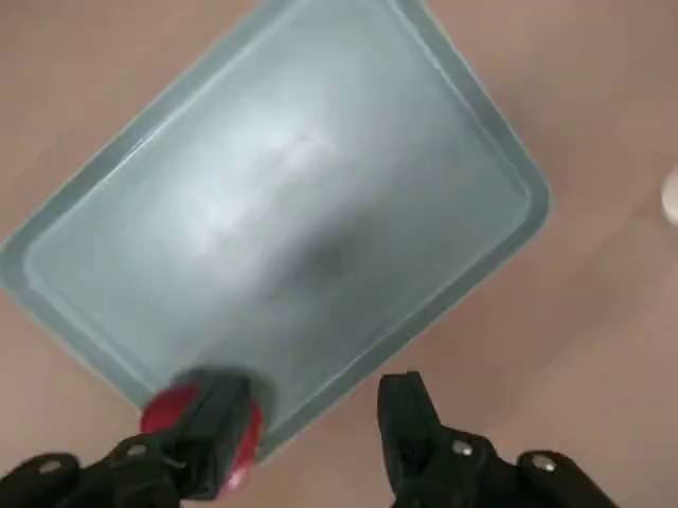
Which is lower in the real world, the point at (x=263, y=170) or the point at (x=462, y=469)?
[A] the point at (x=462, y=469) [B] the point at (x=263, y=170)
[B]
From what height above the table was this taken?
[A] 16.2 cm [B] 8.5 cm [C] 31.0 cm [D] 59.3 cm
[C]
